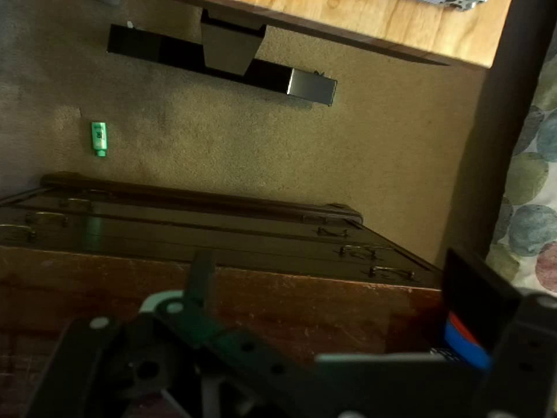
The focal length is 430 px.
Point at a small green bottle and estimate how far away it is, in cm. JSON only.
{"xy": [98, 139], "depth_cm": 122.8}
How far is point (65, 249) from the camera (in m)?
0.54
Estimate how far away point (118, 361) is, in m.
0.10
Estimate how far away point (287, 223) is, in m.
1.01
